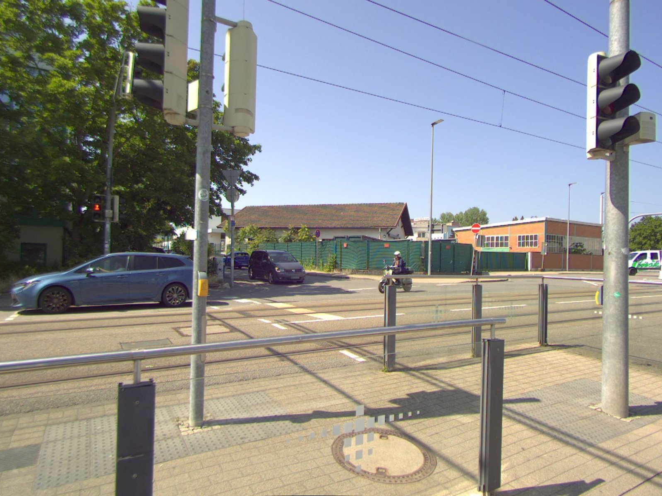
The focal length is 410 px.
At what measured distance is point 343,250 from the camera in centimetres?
2738

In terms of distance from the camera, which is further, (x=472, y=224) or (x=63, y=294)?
(x=472, y=224)

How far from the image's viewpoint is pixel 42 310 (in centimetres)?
934

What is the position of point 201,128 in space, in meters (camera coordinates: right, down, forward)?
(-1.02, -0.91, 3.19)

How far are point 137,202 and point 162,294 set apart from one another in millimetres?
9844

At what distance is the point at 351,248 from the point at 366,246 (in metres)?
1.02

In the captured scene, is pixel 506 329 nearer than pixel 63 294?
Yes

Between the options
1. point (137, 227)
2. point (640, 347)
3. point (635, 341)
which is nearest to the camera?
point (640, 347)

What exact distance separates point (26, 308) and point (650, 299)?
17749mm

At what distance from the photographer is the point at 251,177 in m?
24.4

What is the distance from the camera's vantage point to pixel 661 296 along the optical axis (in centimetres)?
1408

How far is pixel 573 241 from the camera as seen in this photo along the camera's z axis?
5068cm

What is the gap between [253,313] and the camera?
27.6 feet

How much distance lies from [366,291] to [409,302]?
4.08m

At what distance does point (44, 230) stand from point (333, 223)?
97.3 feet

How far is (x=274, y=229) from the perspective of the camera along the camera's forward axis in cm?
4715

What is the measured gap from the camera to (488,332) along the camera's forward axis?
702 cm

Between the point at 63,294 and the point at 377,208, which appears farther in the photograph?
the point at 377,208

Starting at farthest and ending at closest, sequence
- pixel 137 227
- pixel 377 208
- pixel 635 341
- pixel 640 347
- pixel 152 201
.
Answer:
pixel 377 208 → pixel 152 201 → pixel 137 227 → pixel 635 341 → pixel 640 347

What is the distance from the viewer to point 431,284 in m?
19.6

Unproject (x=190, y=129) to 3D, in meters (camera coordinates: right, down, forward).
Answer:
(-1.10, -0.89, 3.15)

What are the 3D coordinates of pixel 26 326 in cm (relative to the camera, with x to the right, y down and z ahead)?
(-509, 126, 659)

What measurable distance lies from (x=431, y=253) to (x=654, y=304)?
48.4 feet
